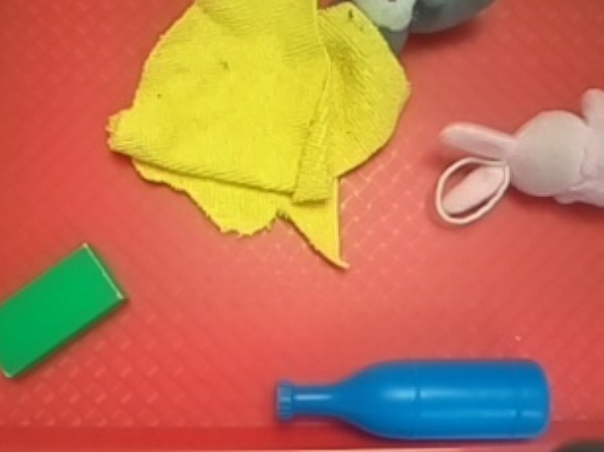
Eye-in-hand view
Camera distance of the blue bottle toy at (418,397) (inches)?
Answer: 10.2in
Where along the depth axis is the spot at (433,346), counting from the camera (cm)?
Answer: 29.1cm
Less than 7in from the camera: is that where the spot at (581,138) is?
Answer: no
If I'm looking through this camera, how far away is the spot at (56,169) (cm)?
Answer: 30.3cm
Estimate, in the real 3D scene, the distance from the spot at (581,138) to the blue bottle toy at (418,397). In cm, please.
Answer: 12.9cm
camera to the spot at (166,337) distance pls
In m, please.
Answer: 0.290m
